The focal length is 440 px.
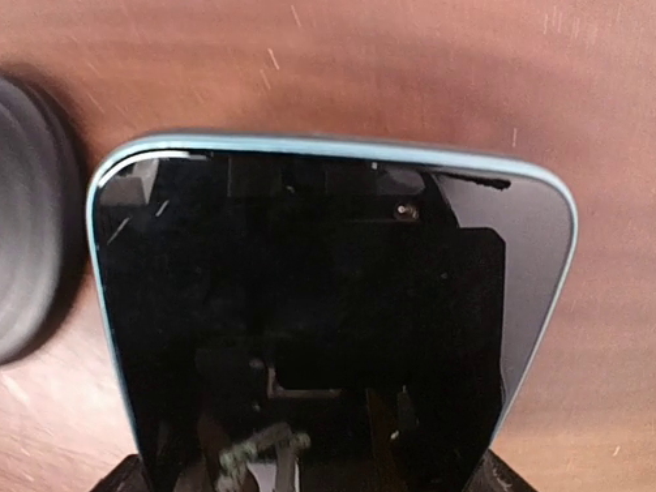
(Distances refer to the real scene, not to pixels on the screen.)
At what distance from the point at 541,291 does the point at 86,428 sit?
15.0cm

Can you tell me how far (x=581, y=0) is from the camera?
0.427 feet

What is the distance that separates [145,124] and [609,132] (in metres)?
0.159

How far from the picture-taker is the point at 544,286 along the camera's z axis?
6.6 cm

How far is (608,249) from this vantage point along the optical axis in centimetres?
13.4

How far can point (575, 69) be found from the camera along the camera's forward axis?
13.1 centimetres

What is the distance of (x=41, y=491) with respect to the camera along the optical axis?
0.441 feet

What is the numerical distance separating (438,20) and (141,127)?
0.103 meters

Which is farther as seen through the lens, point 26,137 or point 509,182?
point 26,137

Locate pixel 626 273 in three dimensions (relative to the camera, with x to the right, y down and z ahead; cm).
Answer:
(10.8, 1.0, 13.5)

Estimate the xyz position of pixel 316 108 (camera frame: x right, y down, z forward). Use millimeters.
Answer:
(-3, -42, 130)

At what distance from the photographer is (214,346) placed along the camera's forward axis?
0.217ft

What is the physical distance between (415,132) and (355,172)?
8.2 centimetres

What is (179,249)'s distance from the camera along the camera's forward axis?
5.9 cm

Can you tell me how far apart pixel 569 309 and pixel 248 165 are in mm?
126

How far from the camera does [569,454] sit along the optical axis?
0.137 m

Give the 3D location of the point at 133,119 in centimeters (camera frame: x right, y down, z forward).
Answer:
(-6.2, -4.1, 12.9)

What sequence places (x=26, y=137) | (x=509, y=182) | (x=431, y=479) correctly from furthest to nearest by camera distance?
(x=26, y=137) → (x=431, y=479) → (x=509, y=182)

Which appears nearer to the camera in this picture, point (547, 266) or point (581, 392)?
point (547, 266)

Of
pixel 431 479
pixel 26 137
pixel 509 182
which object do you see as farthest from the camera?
pixel 26 137

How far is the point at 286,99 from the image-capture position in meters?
0.130
